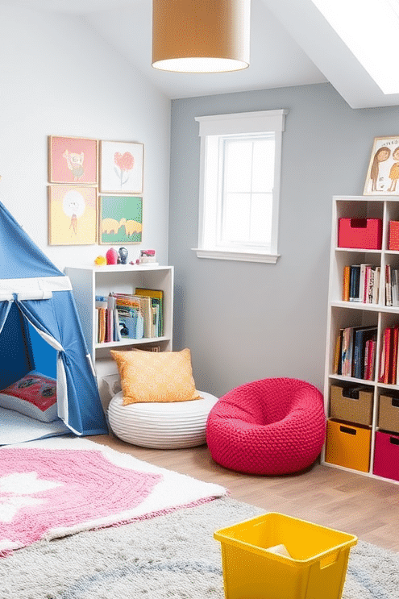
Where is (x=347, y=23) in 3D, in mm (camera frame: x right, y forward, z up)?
(691, 4325, 1289)

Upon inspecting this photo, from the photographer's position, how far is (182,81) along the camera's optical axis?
572 centimetres

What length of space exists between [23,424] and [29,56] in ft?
7.09

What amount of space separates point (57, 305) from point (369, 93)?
200 centimetres

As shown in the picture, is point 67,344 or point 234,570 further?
point 67,344

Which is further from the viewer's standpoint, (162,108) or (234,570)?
(162,108)

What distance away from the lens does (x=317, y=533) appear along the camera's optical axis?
3.01 m

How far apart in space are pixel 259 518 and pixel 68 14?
3.59 m

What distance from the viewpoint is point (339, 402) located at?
4.71m

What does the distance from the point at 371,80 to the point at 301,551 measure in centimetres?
250

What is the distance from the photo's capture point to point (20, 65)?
5.32 m

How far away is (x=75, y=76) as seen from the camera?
18.2 feet

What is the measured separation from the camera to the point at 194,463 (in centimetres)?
464

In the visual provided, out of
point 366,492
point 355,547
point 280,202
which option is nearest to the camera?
point 355,547

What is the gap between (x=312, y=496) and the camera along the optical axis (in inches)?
164

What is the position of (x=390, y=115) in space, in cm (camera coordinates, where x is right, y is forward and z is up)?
(99, 475, 95)

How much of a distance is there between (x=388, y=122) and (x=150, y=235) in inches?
74.4

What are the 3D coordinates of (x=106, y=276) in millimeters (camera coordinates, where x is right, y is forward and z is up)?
(-602, 5786, 142)

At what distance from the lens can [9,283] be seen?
4723 mm

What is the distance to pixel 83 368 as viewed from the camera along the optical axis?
509 cm

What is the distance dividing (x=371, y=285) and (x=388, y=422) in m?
0.70

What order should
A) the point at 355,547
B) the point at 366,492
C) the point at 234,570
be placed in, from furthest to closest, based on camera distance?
1. the point at 366,492
2. the point at 355,547
3. the point at 234,570
